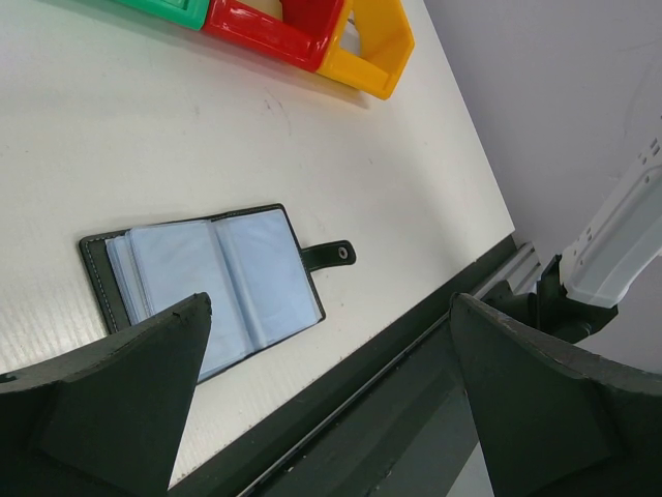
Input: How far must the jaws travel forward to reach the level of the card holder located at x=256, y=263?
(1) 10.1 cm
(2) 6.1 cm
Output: (1) 10.1 cm
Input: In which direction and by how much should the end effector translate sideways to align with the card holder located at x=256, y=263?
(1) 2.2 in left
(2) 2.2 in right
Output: (1) 2.2 in left
